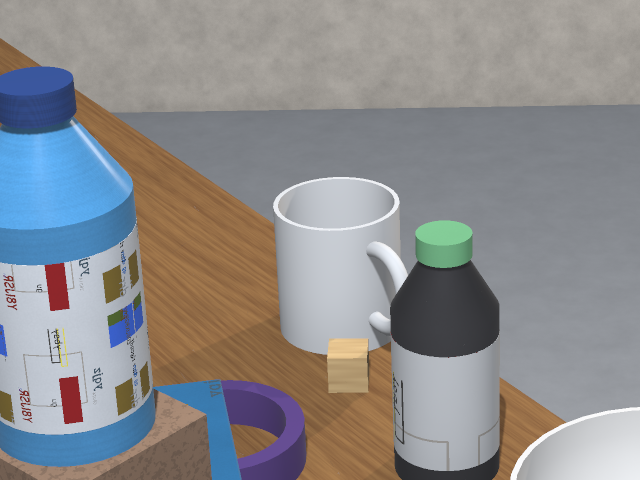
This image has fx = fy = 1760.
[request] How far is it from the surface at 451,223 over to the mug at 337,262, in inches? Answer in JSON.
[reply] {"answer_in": 6}
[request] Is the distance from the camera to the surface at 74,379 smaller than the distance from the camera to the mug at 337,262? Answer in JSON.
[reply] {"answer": true}
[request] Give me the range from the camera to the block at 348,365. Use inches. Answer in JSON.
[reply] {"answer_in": 42}
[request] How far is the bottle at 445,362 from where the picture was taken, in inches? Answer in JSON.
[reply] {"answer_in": 37}
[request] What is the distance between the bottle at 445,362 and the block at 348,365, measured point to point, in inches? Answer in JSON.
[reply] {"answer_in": 5}
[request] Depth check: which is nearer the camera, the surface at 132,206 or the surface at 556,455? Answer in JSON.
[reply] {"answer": "surface at 132,206"}
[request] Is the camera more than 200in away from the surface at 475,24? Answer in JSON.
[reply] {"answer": false}
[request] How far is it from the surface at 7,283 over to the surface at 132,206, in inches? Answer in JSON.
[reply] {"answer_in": 2}
